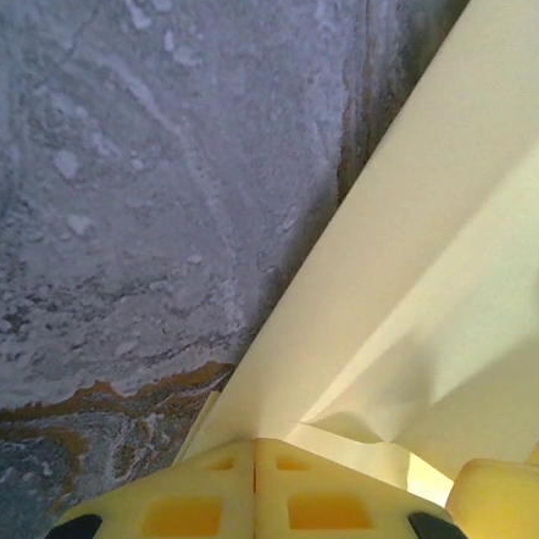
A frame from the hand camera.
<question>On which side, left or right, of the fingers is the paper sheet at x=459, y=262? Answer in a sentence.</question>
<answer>The lateral correction needed for the paper sheet at x=459, y=262 is to the right.</answer>
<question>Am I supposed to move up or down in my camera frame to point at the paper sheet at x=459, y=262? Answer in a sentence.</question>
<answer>To be aimed dead at the paper sheet at x=459, y=262, I should move in my camera view up.</answer>
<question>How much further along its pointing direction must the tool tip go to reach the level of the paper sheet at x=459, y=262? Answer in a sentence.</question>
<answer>The paper sheet at x=459, y=262 lies ahead of the gripper tips, along the gripper axis, by 2.6 cm.</answer>
